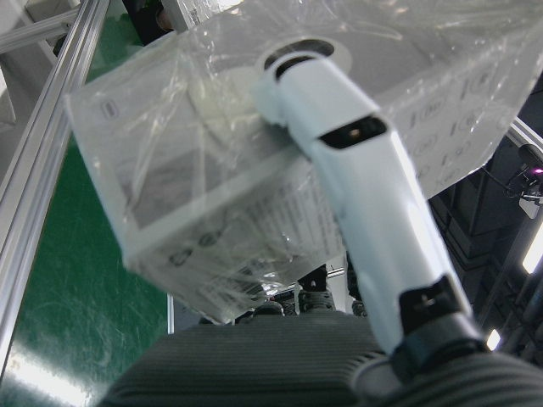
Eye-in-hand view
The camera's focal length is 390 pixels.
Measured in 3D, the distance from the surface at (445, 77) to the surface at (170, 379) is 13.0 centimeters.
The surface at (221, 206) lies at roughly 11.9 centimeters from the camera.
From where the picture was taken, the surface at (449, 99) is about 15.0 centimeters away.
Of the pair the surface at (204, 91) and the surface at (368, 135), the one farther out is the surface at (204, 91).
